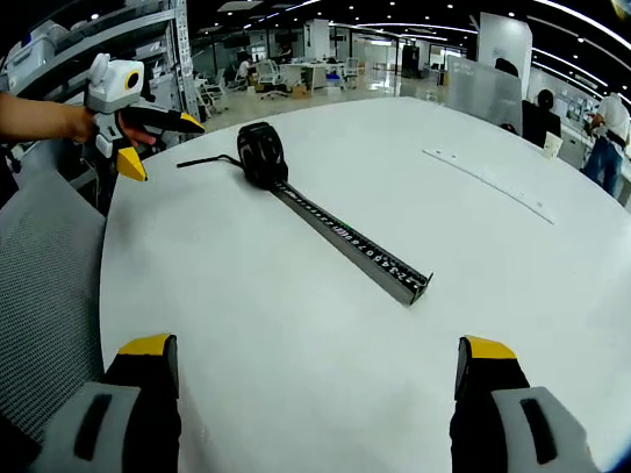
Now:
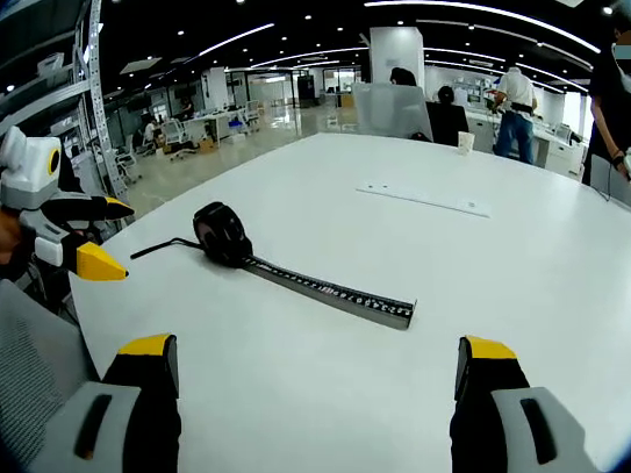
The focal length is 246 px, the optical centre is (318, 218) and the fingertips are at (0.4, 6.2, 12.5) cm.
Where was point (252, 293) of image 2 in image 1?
[269, 216]
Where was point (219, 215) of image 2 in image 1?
[259, 133]
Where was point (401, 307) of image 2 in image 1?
[413, 276]
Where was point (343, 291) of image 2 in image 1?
[357, 237]
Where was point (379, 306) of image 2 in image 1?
[389, 266]
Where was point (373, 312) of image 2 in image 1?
[380, 271]
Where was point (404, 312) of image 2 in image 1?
[413, 284]
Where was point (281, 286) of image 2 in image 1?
[300, 217]
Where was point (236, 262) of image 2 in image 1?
[267, 184]
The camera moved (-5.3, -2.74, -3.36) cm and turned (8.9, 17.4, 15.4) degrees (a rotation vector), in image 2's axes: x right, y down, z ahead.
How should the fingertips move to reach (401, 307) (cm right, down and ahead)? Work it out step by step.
Match in image 1: (413, 276)
Lens distortion: small
With the camera's turn undone = (413, 276) rotated by (-8.9, -17.4, -15.4) degrees = (353, 295)
Parallax in x = 353 - 401 = -48 px
Pixels from centre = 353 - 318 = 35 px
Depth = (focal length · move right - pixels from centre · move ahead) / parallax = (246 · (-5.3) - 35 · (-3.36)) / (-48) = (-1303.8 - (-117.6)) / (-48) = -1186.2 / (-48) = 24.7 cm
Right of the camera ≈ 9.1 cm
Down from the camera ≈ 9.8 cm
Offset = (right, down, depth) - fingertips = (9.1, 9.8, 24.7) - (0.4, 6.2, 12.5) = (8.7, 3.6, 12.2) cm
Between the fingers? no
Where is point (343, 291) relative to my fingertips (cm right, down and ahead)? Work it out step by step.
Match in image 1: (357, 237)
Lens distortion: small
With the camera's turn undone = (357, 237) rotated by (-8.9, -17.4, -15.4) degrees = (291, 275)
Parallax in x = 291 - 343 = -52 px
Pixels from centre = 291 - 318 = -27 px
Depth = (focal length · move right - pixels from centre · move ahead) / parallax = (246 · (-5.3) - (-27) · (-3.36)) / (-52) = (-1303.8 - 90.72) / (-52) = -1394.52 / (-52) = 26.8 cm
Right of the camera ≈ 2.8 cm
Down from the camera ≈ 8.2 cm
Offset = (right, down, depth) - fingertips = (2.8, 8.2, 26.8) - (0.4, 6.2, 12.5) = (2.4, 2.0, 14.3) cm
Between the fingers? no
